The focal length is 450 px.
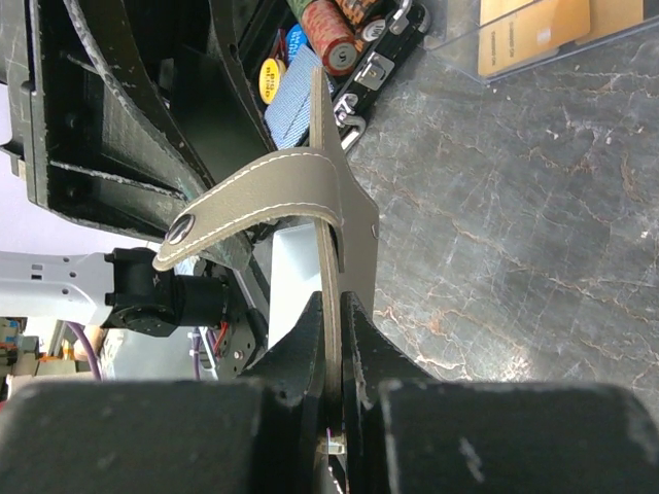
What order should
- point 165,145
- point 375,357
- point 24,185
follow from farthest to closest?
point 24,185 → point 165,145 → point 375,357

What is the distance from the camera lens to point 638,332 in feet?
0.744

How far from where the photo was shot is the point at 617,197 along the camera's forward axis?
242 mm

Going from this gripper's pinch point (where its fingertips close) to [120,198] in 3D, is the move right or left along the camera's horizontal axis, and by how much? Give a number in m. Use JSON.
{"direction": "left", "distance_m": 0.086}

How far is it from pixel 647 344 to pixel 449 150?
182 millimetres

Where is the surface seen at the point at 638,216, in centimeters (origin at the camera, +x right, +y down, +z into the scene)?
(16.6, -1.6, 23.3)

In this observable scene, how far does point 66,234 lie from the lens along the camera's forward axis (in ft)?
2.484

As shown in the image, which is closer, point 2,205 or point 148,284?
point 148,284

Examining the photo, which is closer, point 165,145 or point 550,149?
point 165,145

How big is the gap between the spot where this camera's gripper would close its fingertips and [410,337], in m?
0.209

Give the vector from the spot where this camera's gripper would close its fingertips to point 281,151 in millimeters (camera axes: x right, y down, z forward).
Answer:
(-15, -42, -37)

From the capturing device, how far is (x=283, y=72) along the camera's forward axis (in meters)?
0.495

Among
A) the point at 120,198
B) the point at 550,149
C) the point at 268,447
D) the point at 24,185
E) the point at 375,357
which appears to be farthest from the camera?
the point at 24,185

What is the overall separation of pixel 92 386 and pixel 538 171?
29.4 cm

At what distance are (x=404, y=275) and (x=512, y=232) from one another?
9.5 centimetres

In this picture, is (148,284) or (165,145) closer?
(165,145)

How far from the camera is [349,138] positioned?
16.33 inches

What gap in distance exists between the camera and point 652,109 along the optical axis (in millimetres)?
234

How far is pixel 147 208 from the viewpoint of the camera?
0.590 ft

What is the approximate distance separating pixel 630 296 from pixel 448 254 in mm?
121

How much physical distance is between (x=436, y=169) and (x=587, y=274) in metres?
0.137

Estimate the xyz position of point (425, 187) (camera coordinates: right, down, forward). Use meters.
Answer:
(0.076, -0.047, 0.349)

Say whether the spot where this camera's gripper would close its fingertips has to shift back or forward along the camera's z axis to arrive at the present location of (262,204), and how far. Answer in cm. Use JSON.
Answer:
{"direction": "back", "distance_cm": 4.5}

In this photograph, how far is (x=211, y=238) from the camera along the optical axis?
11.0 cm

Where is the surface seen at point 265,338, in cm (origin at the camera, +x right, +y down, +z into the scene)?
(-7.1, 10.1, 49.6)

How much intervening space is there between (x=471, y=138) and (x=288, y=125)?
205 mm

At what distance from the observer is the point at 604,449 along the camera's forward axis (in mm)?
30
